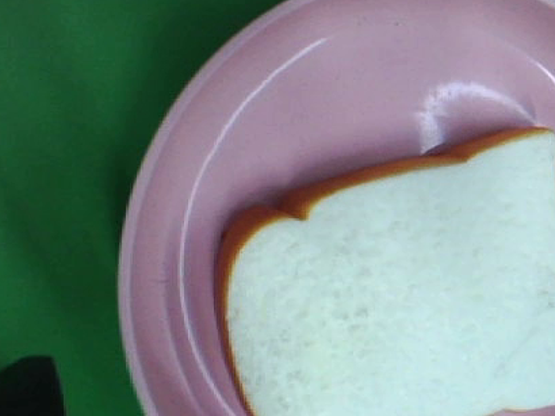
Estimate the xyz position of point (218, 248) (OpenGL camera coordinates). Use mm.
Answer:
(-20, -14, -228)

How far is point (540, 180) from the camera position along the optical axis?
234 millimetres

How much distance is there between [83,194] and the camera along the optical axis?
0.744 ft

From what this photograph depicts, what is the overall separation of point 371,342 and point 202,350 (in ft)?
0.19

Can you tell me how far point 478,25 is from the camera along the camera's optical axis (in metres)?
0.23

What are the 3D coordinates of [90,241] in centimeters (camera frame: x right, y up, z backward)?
(-6.2, -1.1, -23.0)

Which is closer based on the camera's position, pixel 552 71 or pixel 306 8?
pixel 306 8

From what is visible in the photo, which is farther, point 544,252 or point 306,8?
point 544,252

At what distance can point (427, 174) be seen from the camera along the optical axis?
0.724 ft

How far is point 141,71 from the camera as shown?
0.22 meters

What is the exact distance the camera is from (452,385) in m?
0.23

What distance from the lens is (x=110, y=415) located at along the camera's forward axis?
240 mm

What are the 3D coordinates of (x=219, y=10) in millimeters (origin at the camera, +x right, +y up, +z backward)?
(-19, 65, -226)

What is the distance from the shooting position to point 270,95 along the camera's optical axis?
0.730 ft

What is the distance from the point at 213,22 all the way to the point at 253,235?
7.2 cm

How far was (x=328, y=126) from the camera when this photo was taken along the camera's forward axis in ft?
0.76

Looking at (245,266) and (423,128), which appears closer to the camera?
(245,266)

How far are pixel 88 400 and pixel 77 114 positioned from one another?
0.10 meters

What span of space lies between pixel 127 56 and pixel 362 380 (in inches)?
5.22

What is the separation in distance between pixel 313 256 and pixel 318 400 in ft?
0.17
